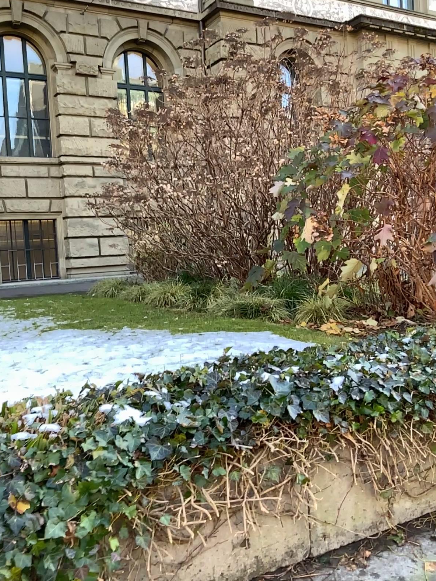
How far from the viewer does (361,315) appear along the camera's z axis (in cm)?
465

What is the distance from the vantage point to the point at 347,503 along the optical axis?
2.10 m

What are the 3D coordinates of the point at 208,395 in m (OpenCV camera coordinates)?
(-0.03, 0.35, 1.98)

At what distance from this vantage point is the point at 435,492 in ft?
7.57

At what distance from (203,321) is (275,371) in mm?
2639

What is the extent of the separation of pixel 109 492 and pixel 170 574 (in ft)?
1.36

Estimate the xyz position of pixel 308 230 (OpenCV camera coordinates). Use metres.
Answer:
(0.59, -0.39, 3.78)

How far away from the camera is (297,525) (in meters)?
1.98

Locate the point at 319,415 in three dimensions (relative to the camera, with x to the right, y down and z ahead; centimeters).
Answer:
(34, 41, 197)

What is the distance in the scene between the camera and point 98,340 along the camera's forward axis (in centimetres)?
406

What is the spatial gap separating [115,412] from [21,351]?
2.14m

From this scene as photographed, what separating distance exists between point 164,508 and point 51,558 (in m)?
0.38

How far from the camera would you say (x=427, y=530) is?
7.05 feet

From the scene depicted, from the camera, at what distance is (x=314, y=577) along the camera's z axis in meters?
1.91

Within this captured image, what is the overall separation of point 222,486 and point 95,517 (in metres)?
0.45

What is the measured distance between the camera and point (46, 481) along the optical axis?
1.49 metres

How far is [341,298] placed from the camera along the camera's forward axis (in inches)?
177
